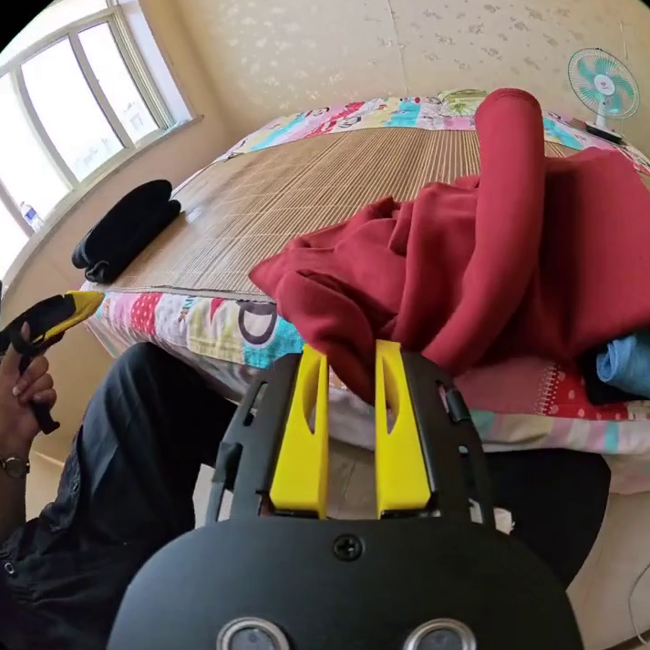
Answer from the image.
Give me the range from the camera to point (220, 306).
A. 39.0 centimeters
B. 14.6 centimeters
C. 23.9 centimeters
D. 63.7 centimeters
A
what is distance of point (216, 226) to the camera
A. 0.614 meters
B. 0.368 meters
A
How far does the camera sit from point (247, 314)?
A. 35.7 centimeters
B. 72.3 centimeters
A
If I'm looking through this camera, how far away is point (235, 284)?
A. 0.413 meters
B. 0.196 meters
A
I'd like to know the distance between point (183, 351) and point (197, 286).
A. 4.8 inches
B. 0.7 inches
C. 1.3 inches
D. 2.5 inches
A
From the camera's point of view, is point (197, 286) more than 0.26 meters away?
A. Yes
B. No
A
